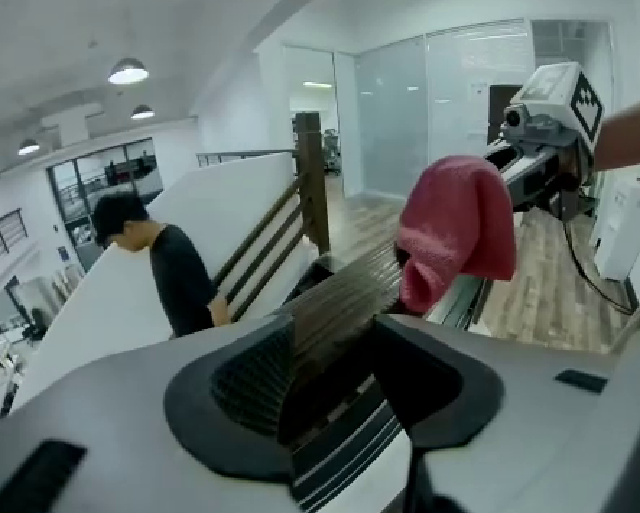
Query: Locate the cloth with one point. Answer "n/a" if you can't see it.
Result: (458, 227)
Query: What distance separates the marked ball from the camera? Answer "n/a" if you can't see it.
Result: n/a
